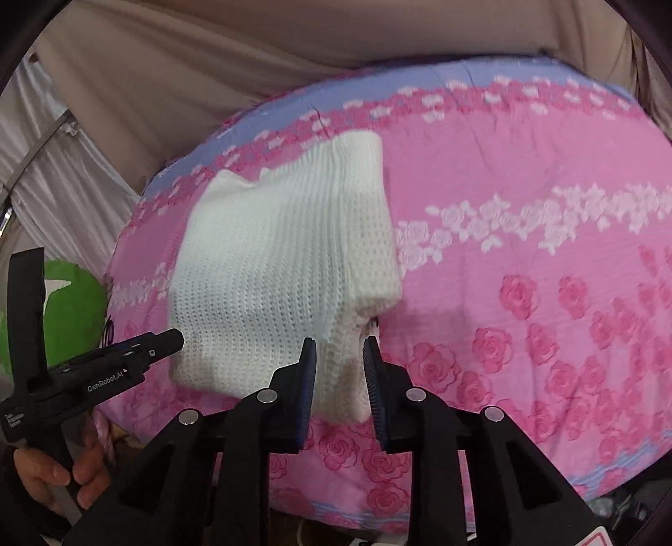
Pixel (397, 501) lies at roughly 14 cm from the camera.
In camera coordinates, pixel (410, 160) has a depth of 28 cm.
The distance between the lens and pixel (449, 254) is 21 cm.
Measured from the camera, pixel (223, 123) is 64 cm away.
The range from the camera to pixel (518, 133) is 24 cm.
Judging by eye, pixel (360, 73) is 48 cm from the camera.
Pixel (530, 298) has a depth from the camera of 17 cm.
Measured in 3D, the distance from pixel (223, 123) to pixel (410, 160) is 67 cm.
